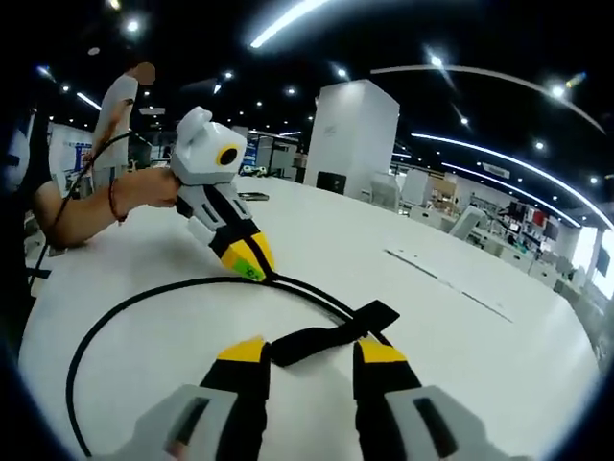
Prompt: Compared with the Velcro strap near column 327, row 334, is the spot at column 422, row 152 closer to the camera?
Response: nope

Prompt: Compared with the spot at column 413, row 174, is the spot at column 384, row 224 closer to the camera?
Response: yep

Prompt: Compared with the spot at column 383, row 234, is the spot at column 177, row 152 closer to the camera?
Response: yep

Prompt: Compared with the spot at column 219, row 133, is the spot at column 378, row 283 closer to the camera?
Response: nope

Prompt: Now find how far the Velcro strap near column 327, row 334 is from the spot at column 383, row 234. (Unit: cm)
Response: about 40.2cm

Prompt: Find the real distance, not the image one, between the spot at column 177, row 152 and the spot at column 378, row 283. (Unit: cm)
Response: about 28.5cm

